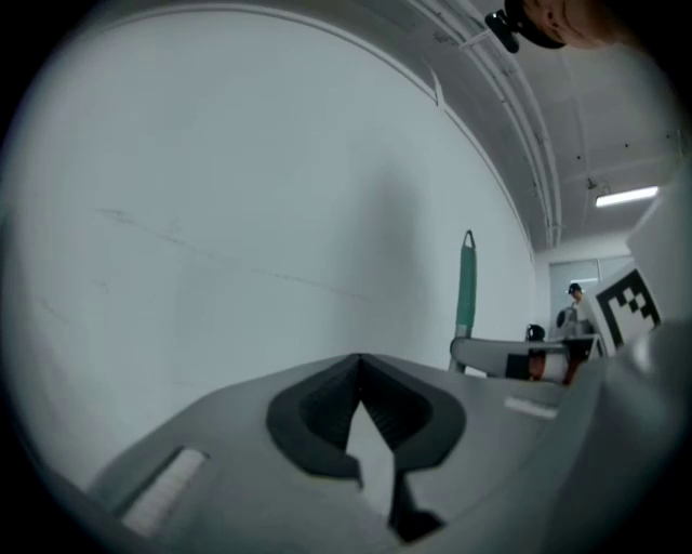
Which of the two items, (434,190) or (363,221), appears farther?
(434,190)

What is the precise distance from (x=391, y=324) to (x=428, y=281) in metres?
0.131

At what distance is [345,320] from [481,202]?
769 millimetres

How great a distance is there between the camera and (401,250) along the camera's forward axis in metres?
0.297

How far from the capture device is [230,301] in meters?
0.160

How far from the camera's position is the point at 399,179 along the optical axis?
1.022 feet

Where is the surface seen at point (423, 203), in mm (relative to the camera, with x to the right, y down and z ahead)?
(159, -163, 345)

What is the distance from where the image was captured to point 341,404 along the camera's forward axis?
0.092 m

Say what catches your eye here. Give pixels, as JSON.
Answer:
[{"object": "green grip", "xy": [467, 287]}]

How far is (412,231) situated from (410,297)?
0.437 ft

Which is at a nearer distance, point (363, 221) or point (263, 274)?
point (263, 274)

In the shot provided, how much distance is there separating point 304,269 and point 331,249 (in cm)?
4.9

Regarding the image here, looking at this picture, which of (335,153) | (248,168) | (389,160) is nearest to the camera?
(248,168)

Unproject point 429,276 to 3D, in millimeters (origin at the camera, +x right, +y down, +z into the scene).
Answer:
(163, 5, 335)

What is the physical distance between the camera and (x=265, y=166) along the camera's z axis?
185mm

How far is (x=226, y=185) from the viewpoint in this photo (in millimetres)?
160

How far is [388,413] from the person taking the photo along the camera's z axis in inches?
3.49

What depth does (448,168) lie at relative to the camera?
1.444 ft
